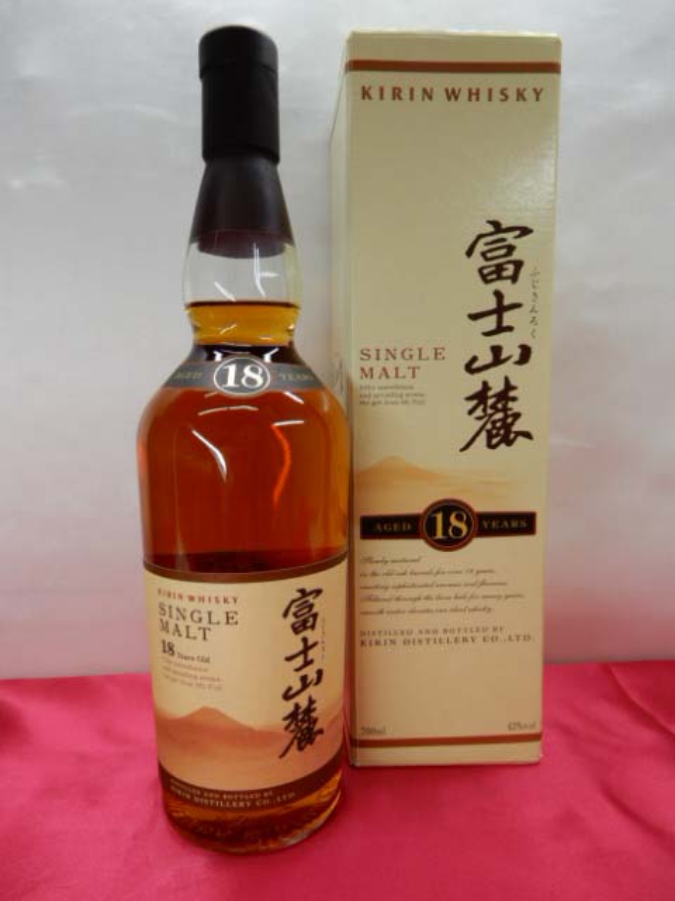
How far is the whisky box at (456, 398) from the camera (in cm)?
31.1
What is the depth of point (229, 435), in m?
0.203
